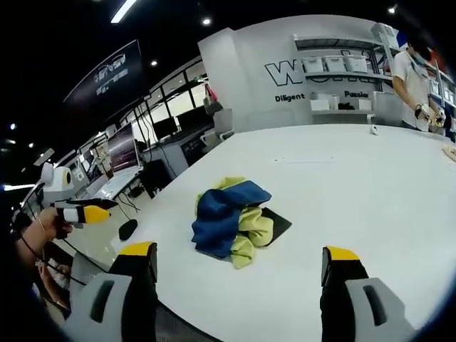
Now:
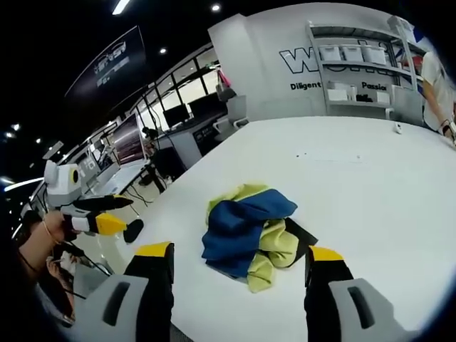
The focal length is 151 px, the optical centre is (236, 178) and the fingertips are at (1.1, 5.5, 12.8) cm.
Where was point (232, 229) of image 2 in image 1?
[216, 213]
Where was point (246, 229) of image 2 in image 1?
[228, 212]
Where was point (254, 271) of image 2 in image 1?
[236, 249]
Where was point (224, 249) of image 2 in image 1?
[211, 232]
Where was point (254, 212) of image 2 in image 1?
[234, 198]
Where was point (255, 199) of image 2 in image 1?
[235, 189]
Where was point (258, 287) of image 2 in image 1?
[241, 263]
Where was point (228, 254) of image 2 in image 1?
[214, 236]
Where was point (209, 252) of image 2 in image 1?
[197, 237]
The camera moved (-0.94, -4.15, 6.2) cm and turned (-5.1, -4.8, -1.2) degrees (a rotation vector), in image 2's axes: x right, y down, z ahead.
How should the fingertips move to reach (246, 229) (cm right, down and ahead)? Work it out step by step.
Match in image 1: (228, 212)
Lens distortion: small
Corrected for the turn = (228, 212) rotated by (5.1, 4.8, 1.2) degrees = (240, 198)
Disparity in y = 198 - 229 = -31 px
Pixels from centre = 198 - 178 = 20 px
Depth = (focal length · move down - pixels from centre · move ahead) / disparity = (151 · (-4.15) - 20 · 6.2) / (-31) = (-626.65 - 124) / (-31) = -750.65 / (-31) = 24.2 cm
Right of the camera ≈ 1.7 cm
Down from the camera ≈ 8.6 cm
From the fingertips = (right, down, depth) - fingertips = (1.7, 8.6, 24.2) - (1.1, 5.5, 12.8) = (0.6, 3.1, 11.4) cm
Is that point where the fingertips would close? no
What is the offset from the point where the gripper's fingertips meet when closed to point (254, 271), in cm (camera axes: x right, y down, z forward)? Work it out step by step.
Match in image 1: (236, 249)
Lens distortion: too large to triangulate
Depth by eye ≈ 21.6 cm
Right of the camera ≈ 2.9 cm
Down from the camera ≈ 15.6 cm
From the fingertips = (right, down, depth) - fingertips = (2.9, 15.6, 21.6) - (1.1, 5.5, 12.8) = (1.8, 10.1, 8.8) cm
Is that point where the fingertips would close? no
